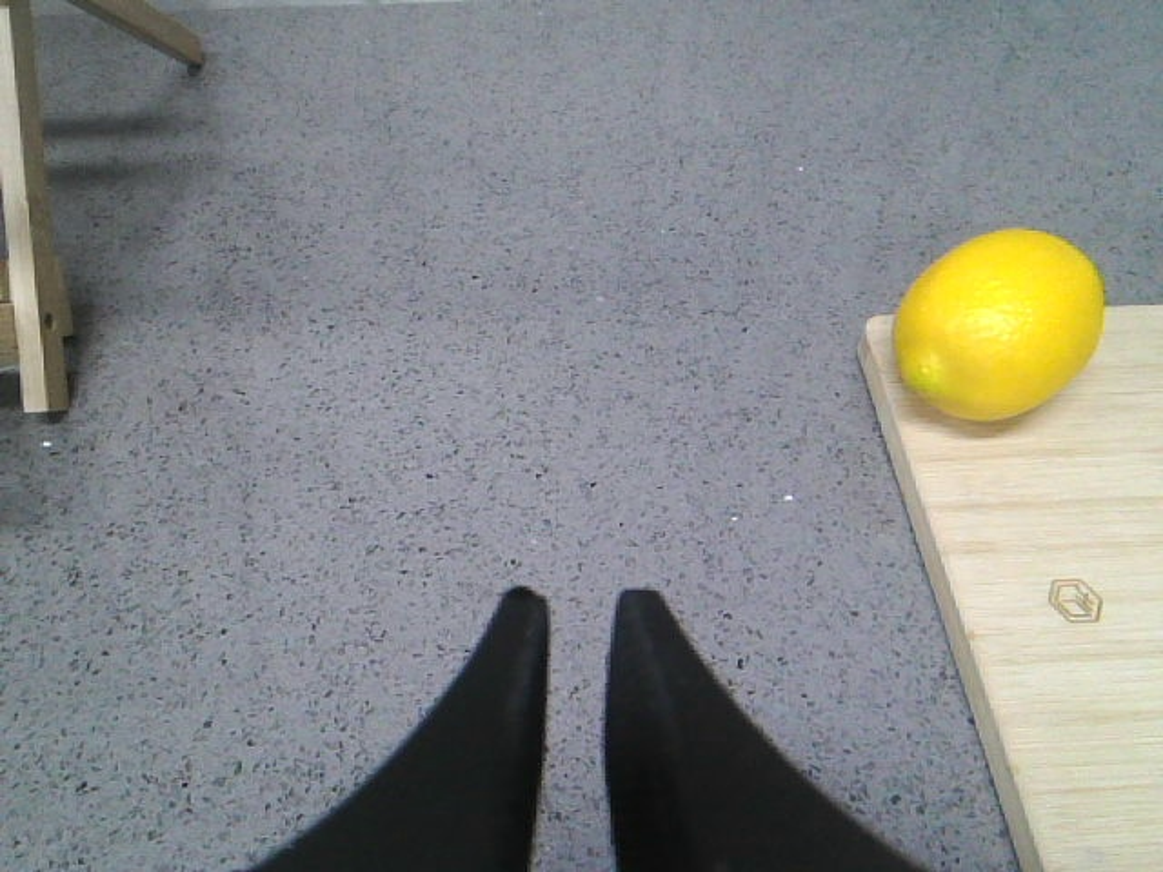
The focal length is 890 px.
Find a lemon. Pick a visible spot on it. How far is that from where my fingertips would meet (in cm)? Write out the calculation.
Where the fingertips would meet: pixel (579, 654), depth ~ 11.6 cm
Lemon: pixel (994, 327), depth ~ 31.3 cm
Ahead = object depth - fingertip depth = 31.3 - 11.6 = 19.7 cm
Right of the fingertips ~ 14.3 cm
Down from the fingertips ~ -5.8 cm
Total distance = sqrt(ahead**2 + right**2 + down**2) = sqrt(19.7**2 + 14.3**2 + (-5.8)**2) = 25.0 cm
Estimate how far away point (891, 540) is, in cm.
34.3
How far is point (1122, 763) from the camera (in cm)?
27.2
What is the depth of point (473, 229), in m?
0.462
